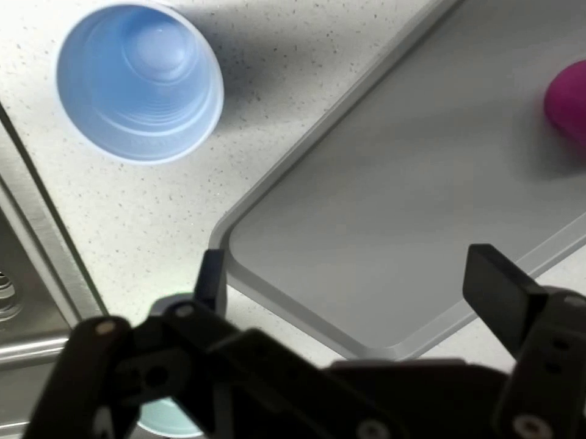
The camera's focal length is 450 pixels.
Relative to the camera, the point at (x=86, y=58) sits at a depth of 26.4 cm.
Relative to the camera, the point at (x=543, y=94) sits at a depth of 40.0 cm.
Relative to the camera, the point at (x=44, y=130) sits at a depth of 36.2 cm.
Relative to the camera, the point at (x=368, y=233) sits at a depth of 45.8 cm.
